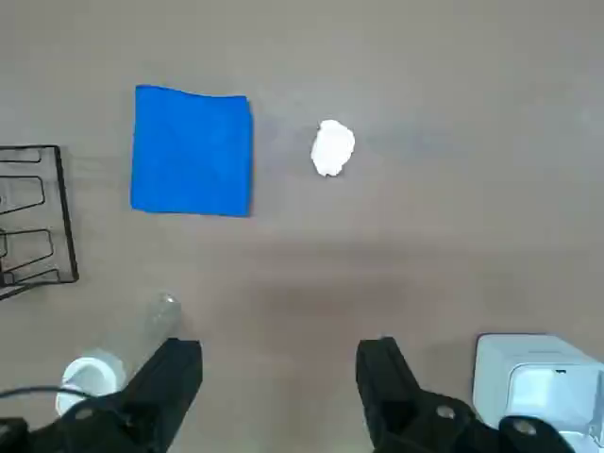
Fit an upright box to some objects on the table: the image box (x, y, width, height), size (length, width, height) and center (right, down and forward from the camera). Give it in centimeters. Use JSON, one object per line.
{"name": "blue cloth", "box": [130, 85, 123, 131], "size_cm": [18.6, 18.3, 3.6], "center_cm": [-16.8, -11.5, 57.1]}
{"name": "crumpled white tissue", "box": [310, 120, 45, 56], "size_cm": [8.2, 6.0, 2.9], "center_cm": [4.7, -12.0, 57.1]}

